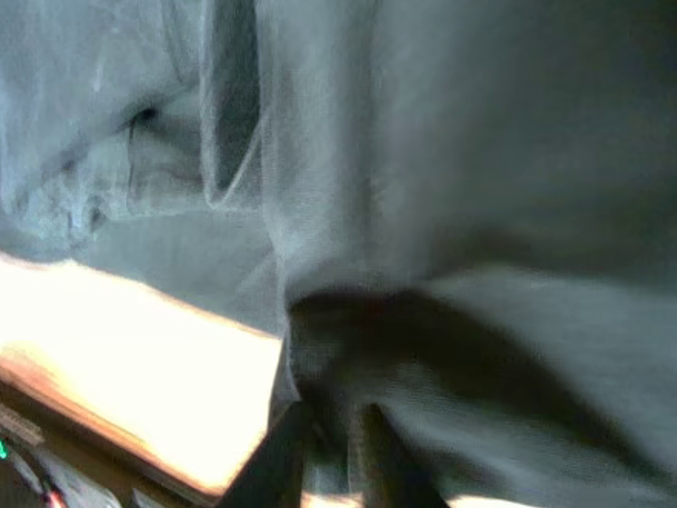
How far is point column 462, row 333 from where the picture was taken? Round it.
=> roughly 0.13 m
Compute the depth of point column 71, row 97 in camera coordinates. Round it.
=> roughly 0.16 m
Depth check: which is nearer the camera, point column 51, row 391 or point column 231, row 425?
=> point column 231, row 425
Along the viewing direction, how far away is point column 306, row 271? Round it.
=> roughly 0.13 m
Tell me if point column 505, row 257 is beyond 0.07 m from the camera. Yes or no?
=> yes
